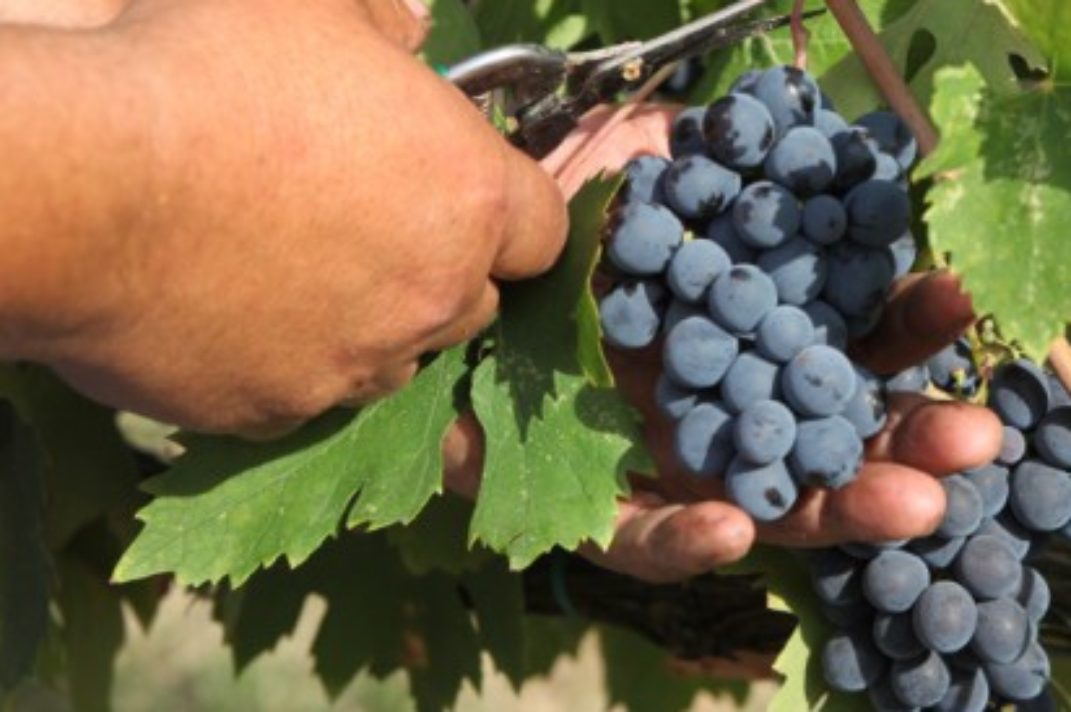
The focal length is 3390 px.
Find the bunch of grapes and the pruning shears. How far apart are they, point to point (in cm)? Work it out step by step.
Bunch of grapes: pixel (765, 281), depth: about 99.6 cm
Pruning shears: pixel (599, 71), depth: about 107.5 cm
Gap across the image: about 8.5 cm
Depth gap = 107.5 - 99.6 = 7.9 cm
Straight-line distance = sqrt(gap across the image^2 + depth gap^2) = sqrt(8.5^2 + 7.9^2) = 11.6 cm
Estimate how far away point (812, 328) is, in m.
1.006
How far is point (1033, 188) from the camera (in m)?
0.968
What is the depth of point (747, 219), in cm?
100.0
